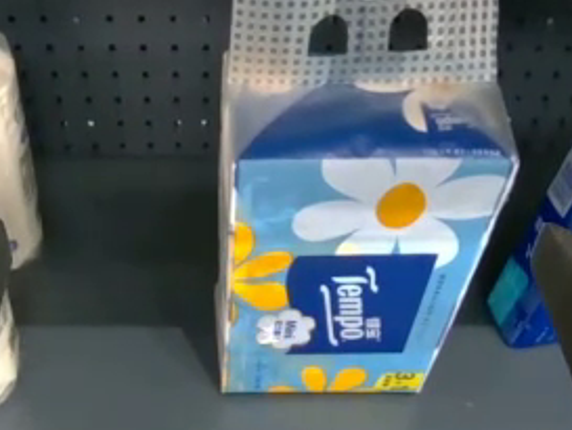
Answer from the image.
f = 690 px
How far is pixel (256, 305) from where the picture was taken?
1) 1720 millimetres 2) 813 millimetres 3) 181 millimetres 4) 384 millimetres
4)
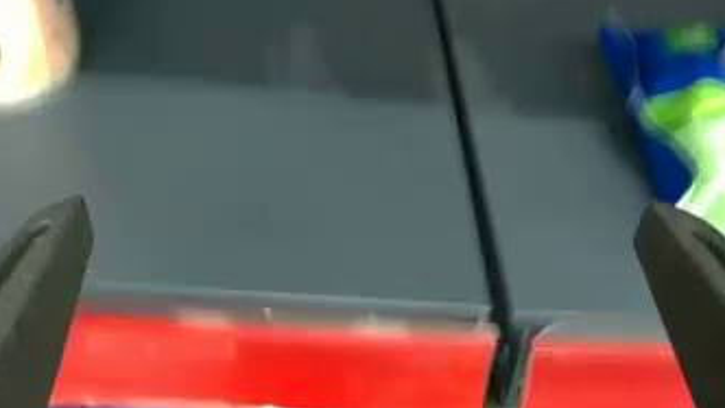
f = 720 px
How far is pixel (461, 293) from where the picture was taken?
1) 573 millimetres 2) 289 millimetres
2)
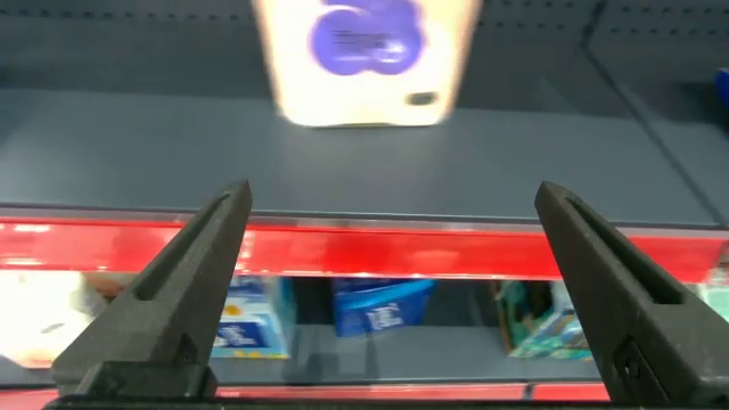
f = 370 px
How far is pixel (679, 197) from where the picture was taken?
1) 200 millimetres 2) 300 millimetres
2)
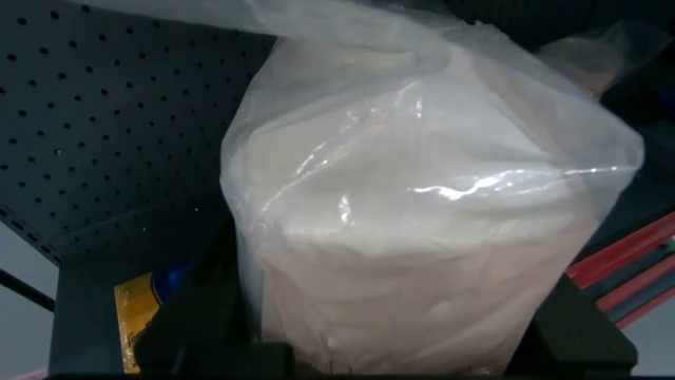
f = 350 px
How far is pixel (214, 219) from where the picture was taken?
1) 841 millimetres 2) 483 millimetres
2)
